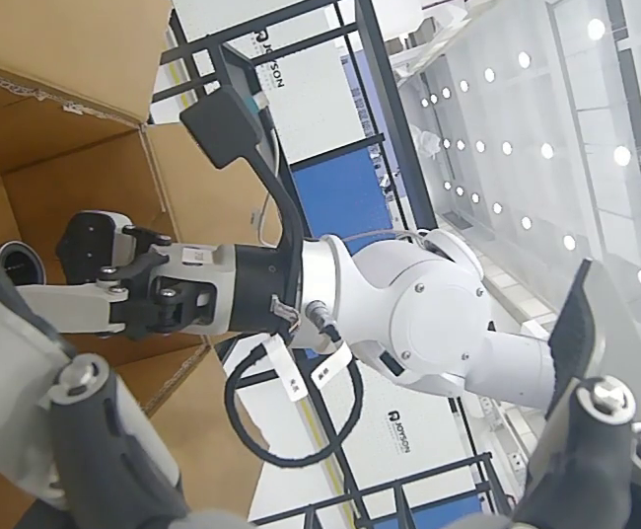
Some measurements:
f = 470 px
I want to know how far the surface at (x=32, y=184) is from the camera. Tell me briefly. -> 472 mm from the camera.
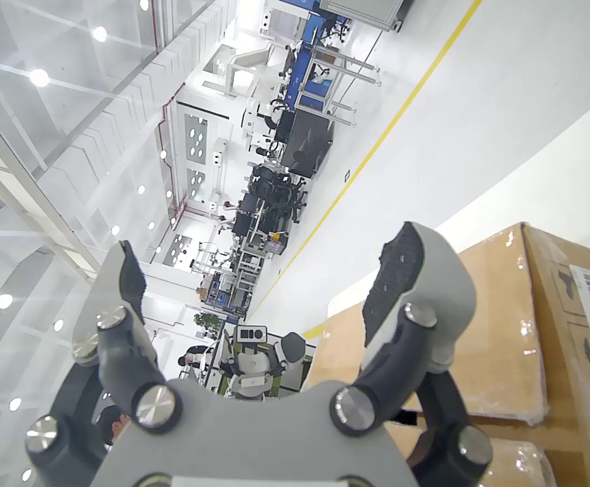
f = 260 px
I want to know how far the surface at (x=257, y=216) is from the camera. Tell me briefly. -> 4811 mm from the camera.
